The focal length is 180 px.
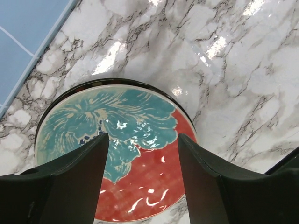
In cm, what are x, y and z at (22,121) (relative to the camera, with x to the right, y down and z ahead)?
(-17.9, 1.0, 25.3)

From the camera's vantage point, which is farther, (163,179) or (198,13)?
(163,179)

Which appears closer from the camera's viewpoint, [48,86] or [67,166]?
[67,166]

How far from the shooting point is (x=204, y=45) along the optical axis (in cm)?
23.0

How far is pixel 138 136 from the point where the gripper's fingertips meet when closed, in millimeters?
100

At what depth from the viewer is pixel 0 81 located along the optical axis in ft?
0.74

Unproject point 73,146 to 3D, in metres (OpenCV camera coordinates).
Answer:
(-0.104, 0.043, 0.245)

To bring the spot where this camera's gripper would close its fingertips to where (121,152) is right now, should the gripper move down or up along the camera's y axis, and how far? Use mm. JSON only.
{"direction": "down", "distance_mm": 35}

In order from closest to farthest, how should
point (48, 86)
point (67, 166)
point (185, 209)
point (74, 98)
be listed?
point (67, 166), point (74, 98), point (48, 86), point (185, 209)

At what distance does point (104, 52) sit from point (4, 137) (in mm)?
192

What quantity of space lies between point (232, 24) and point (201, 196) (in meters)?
0.22

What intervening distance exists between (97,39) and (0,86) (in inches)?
5.38

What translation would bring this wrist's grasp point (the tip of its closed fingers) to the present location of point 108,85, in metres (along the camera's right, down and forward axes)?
(-0.041, -0.051, 0.055)

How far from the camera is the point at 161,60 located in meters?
0.23

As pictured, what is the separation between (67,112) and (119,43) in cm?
10.4

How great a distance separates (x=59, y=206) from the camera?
0.235ft

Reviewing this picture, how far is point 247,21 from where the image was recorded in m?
0.22

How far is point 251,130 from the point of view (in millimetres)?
279

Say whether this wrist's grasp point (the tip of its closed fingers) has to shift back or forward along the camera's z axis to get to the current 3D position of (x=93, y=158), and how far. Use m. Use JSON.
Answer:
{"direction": "back", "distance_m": 0.038}

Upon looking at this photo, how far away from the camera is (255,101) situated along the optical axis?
262 mm

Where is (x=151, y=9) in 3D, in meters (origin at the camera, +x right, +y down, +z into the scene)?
(0.002, -0.123, 0.212)

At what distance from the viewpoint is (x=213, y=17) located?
0.22m

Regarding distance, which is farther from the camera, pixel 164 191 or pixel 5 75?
pixel 164 191

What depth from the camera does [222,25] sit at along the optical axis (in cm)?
22.2

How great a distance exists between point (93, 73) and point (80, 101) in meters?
0.04

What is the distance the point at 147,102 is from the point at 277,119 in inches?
8.12

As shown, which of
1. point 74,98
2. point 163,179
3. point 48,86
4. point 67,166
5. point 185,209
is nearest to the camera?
point 67,166
